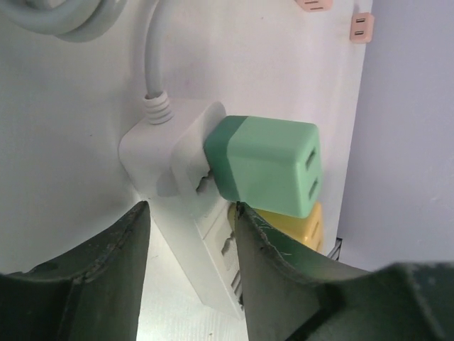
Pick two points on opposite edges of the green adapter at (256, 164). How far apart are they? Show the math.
Real size ≈ 5.2 cm
Opposite edges: (206, 158), (321, 172)
Size in the image = √((321 - 206)² + (172 - 158)²) = 116 px
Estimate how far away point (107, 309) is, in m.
0.075
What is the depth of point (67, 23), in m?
0.084
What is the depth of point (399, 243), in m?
0.650
